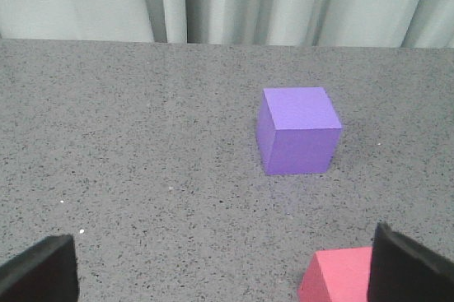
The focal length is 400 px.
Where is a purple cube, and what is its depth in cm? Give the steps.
Position in the image: (298, 131)
Opposite edges: (297, 88), (300, 173)
Apparent span = √((300 - 297)² + (173 - 88)²) = 85 px
Physical span ≈ 8.2 cm
Distance from the camera = focal length × physical span / apparent span = 400 × 8.2 / 85 = 38.6 cm
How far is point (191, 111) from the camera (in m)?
0.45
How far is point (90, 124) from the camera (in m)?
0.43
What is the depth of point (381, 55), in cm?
56.2
